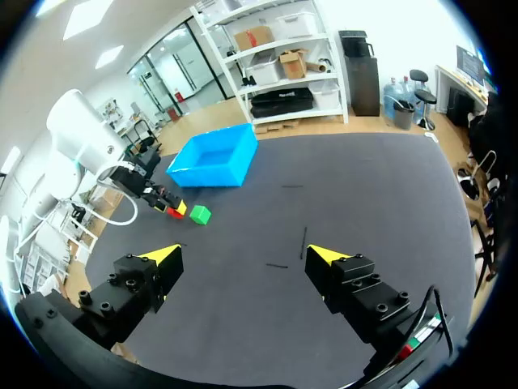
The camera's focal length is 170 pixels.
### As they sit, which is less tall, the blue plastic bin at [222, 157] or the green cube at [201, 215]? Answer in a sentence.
The one that's less tall is the green cube.

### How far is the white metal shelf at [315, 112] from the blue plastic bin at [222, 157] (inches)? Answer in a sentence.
The distance from the white metal shelf at [315, 112] to the blue plastic bin at [222, 157] is 58.9 inches.

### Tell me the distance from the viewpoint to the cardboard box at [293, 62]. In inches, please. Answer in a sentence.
The range from the camera to the cardboard box at [293, 62] is 46.6 inches.

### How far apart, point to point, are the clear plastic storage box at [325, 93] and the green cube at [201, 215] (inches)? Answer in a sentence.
The straight-line distance between the clear plastic storage box at [325, 93] and the green cube at [201, 215] is 65.8 inches.

